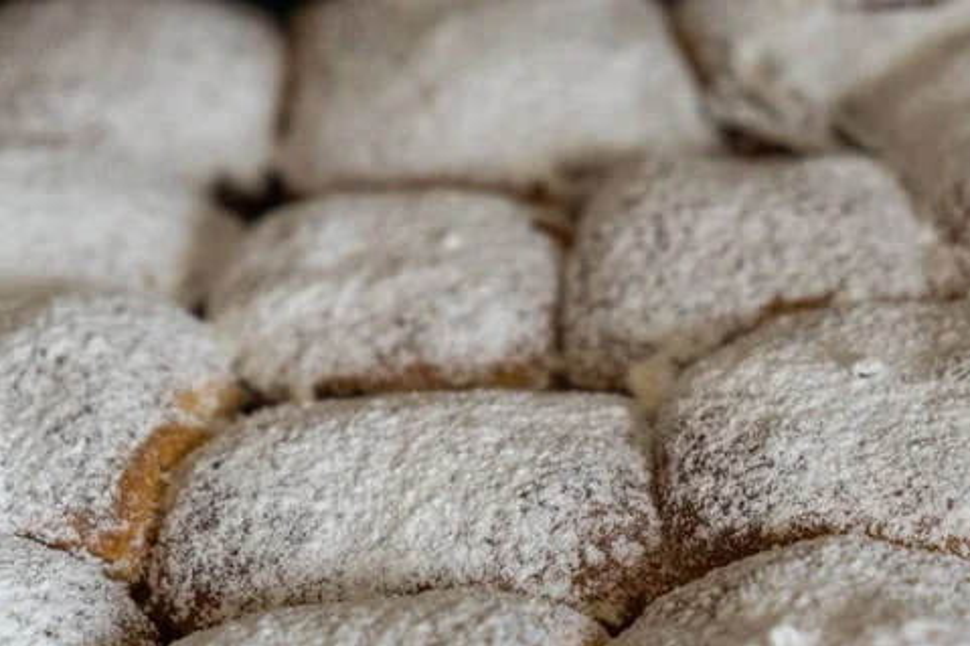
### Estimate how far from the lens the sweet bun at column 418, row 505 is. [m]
Roughly 0.232 m.

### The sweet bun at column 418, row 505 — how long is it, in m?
Somewhere around 0.063 m.

